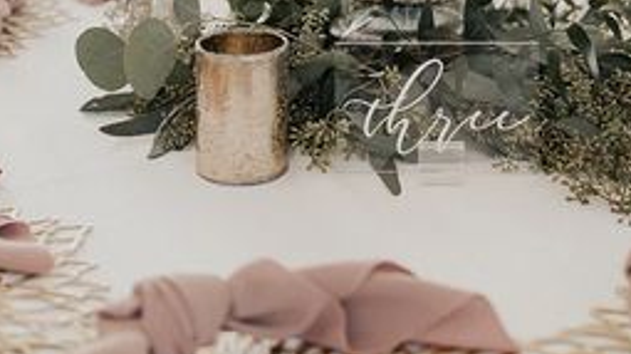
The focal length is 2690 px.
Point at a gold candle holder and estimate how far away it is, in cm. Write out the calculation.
Location: (241, 105)
Edges: (241, 181), (243, 28)
Span in pixels = √((243 - 241)² + (181 - 28)²) = 153 px
True span ≈ 9.8 cm
Distance = focal length · true span / span in pixels = 2690 · 9.8 / 153 = 172.3 cm
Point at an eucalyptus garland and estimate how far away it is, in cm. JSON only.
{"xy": [558, 100], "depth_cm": 175.0}
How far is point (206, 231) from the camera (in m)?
1.660
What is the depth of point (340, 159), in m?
1.775
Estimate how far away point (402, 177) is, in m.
1.747
